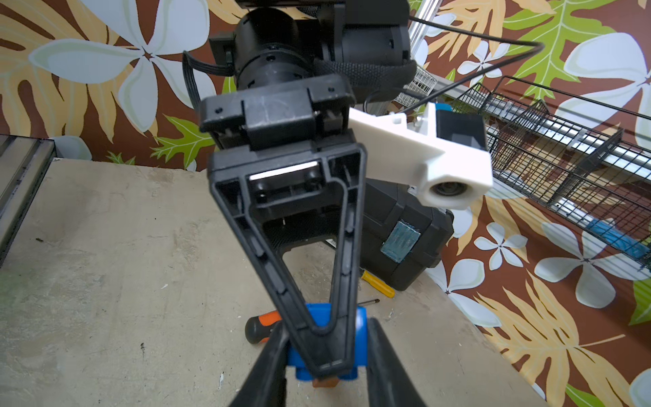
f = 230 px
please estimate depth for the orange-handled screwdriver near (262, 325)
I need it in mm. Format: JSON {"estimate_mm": 279}
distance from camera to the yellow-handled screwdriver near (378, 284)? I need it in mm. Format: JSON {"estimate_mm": 460}
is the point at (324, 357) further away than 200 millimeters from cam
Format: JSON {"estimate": false}
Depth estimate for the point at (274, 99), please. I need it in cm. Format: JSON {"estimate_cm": 9.3}
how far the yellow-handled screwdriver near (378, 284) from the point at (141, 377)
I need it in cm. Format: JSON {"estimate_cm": 37.3}
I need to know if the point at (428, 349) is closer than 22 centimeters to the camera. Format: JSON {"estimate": false}
